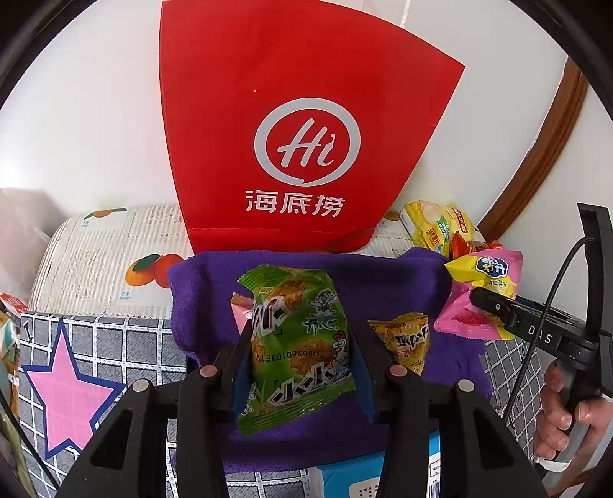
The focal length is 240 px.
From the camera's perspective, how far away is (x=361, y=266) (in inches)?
10.74

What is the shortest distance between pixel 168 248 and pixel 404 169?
0.290 meters

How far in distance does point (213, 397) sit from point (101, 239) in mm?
326

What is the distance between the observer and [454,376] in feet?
0.770

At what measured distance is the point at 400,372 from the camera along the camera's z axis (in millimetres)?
72

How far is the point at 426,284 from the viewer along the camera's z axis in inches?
11.49

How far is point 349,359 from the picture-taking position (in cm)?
9.9

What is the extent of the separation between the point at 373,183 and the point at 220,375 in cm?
20.4

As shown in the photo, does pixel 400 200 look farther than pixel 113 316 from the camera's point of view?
Yes

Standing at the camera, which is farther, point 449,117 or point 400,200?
point 400,200

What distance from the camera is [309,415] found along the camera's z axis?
7.54 inches

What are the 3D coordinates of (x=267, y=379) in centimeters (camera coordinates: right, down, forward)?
(-1.4, 4.5, 8.5)

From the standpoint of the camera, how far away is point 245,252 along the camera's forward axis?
0.241 m

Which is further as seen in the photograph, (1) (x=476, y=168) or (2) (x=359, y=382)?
(1) (x=476, y=168)

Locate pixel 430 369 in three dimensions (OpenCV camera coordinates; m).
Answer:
(0.157, 0.126, 0.238)

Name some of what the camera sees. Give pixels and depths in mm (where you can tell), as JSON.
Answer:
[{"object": "small yellow packet", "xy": [406, 341], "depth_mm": 211}, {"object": "red paper bag", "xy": [299, 115], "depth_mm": 143}, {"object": "pink star", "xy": [65, 379]}, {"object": "purple towel", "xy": [383, 284], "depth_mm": 286}, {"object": "green snack packet", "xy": [299, 345], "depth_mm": 91}]

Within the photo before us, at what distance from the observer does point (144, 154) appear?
236 mm

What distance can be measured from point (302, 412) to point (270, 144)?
0.576 ft
